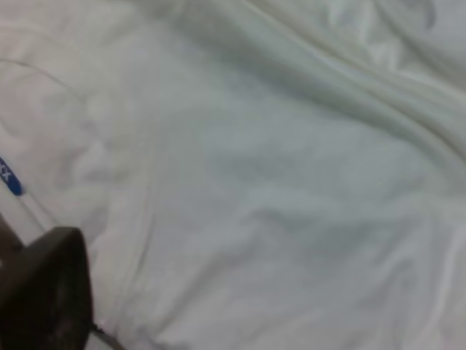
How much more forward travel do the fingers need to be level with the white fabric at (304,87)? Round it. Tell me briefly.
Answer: 20 cm ahead.
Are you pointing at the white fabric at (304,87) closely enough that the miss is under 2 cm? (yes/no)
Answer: No
